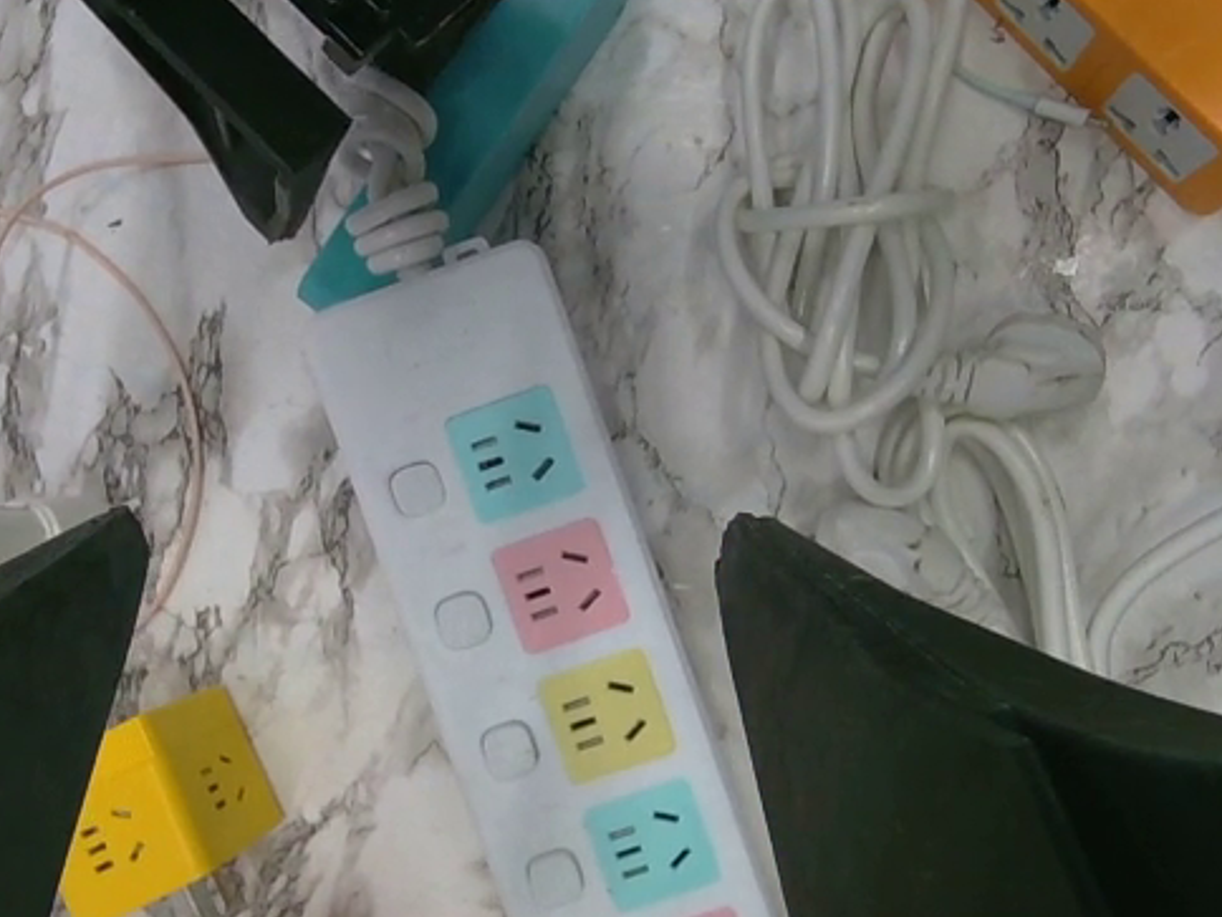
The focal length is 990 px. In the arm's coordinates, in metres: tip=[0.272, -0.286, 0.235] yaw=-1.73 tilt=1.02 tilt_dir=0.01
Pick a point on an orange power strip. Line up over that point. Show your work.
Orange power strip: pixel (1117, 1)
Spot straight below the gripper: (596, 543)
Error right in the picture ≈ 0.153 m
Error up in the picture ≈ 0.154 m
Picture right, in the arm's axes = (cos(yaw), sin(yaw)) = (cos(-1.73), sin(-1.73)) = (-0.159, -0.987)
Picture up, in the arm's axes = (-sin(yaw), cos(yaw)) = (0.987, -0.159)
Move = error right × picture right + error up × picture up = 0.153 × (-0.159, -0.987) + 0.154 × (0.987, -0.159) = (0.128, -0.175) m
New position = tip + move = (0.272, -0.286) + (0.128, -0.175) = (0.400, -0.461) m
Distance to move = √(0.128² + (-0.175)²) = 0.217 m
Lined up before the move (within 0.02 m)? 0.217 ≥ 0.02, so no
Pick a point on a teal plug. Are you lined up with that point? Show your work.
Teal plug: pixel (516, 66)
Spot straight below the gripper: (596, 543)
Error right in the picture ≈ -0.024 m
Error up in the picture ≈ 0.156 m
Picture right, in the arm's axes = (cos(yaw), sin(yaw)) = (cos(-1.73), sin(-1.73)) = (-0.159, -0.987)
Picture up, in the arm's axes = (-sin(yaw), cos(yaw)) = (0.987, -0.159)
Move = error right × picture right + error up × picture up = -0.024 × (-0.159, -0.987) + 0.156 × (0.987, -0.159) = (0.158, -0.001) m
New position = tip + move = (0.272, -0.286) + (0.158, -0.001) = (0.430, -0.287) m
Distance to move = √(0.158² + (-0.001)²) = 0.158 m
Lined up (within 0.02 m)? 0.158 ≥ 0.02, so no
